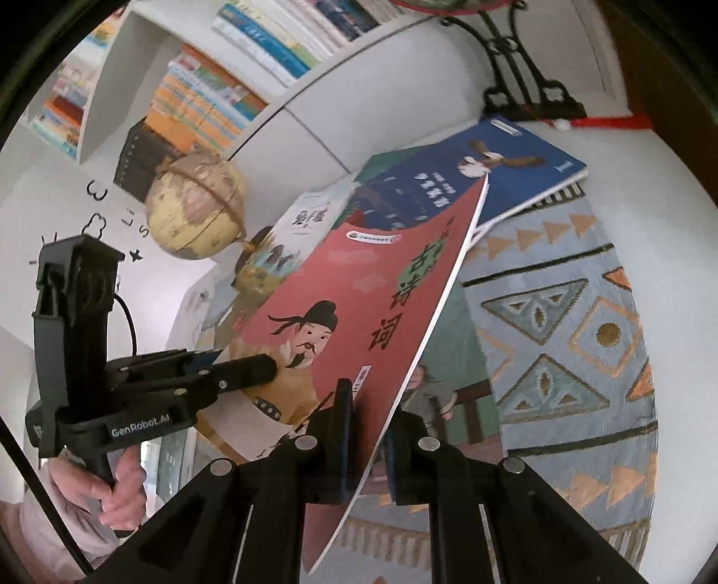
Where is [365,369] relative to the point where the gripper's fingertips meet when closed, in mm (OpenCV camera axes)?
(1, -11, 10)

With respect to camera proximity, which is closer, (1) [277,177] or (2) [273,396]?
(2) [273,396]

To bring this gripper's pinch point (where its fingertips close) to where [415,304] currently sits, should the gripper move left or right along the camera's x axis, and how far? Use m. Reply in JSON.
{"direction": "right", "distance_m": 0.025}

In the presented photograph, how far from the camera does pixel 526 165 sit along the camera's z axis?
198mm

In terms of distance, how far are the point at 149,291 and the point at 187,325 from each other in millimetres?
1188

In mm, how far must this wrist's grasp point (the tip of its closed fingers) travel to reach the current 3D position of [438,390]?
73

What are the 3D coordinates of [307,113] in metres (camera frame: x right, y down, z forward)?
(-0.084, -0.316, 0.336)

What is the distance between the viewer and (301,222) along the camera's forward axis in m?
0.42

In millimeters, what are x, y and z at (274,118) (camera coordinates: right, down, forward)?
(-140, -320, 343)

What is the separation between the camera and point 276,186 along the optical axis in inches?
18.70

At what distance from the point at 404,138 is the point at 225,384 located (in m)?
0.41

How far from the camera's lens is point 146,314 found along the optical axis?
1.38 m

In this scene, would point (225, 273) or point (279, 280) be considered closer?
point (279, 280)

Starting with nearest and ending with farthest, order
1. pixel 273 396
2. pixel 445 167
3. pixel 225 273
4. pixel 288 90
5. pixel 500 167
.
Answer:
1. pixel 273 396
2. pixel 500 167
3. pixel 445 167
4. pixel 288 90
5. pixel 225 273

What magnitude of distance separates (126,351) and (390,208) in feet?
5.87

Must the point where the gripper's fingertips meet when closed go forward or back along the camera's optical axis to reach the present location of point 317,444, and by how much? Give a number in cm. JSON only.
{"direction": "back", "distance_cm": 4.9}

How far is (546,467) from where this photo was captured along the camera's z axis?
0.382 feet

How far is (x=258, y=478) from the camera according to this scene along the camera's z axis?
0.227 ft

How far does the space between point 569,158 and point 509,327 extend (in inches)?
7.02

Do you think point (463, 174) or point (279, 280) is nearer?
point (463, 174)

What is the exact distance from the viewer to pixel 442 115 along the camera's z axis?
312mm

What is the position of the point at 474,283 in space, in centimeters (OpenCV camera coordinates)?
(8.8, -2.7, 20.3)

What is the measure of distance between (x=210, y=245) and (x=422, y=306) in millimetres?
393

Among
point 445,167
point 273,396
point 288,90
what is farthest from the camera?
point 288,90

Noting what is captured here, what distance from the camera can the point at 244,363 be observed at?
6.30 inches

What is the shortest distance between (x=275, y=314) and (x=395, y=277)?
91mm

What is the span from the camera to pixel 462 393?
0.555ft
